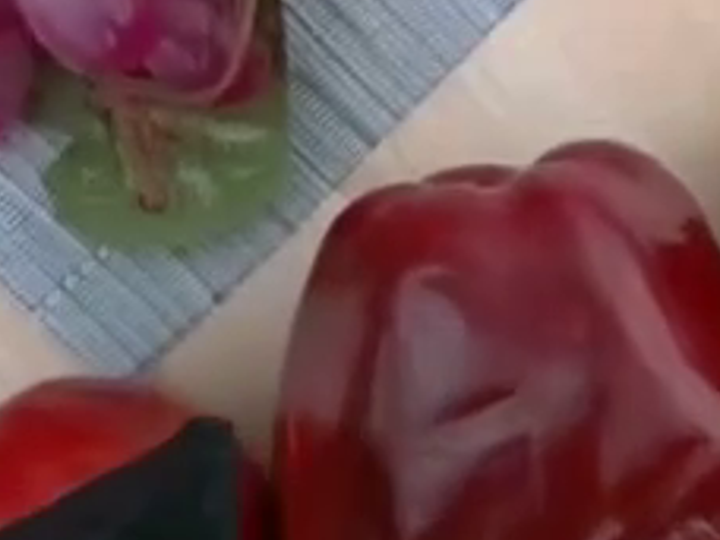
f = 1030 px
(1) What is the distance between the spot at column 90, row 108 and the spot at column 178, row 282, measured point to point (mm)? Reply in plain English.
Solution: I'd say 32 millimetres.
(2) Is the spot at column 503, row 301 nearer the camera than the spot at column 178, row 282, or is it the reverse? Reply in plain English.
Solution: The spot at column 503, row 301, it seems.
(3) Which is at less depth: the spot at column 172, row 7 or the spot at column 90, row 108? Reply in plain English.
Solution: The spot at column 172, row 7 is the nearer one.
(4) Depth of the spot at column 481, row 276 from the viewer (mm)? Reply in plain English.
Solution: It's roughly 121 millimetres from the lens.
(5) the depth at the spot at column 178, row 14 (mm)? Reply in plain English.
Solution: Maybe 152 millimetres.
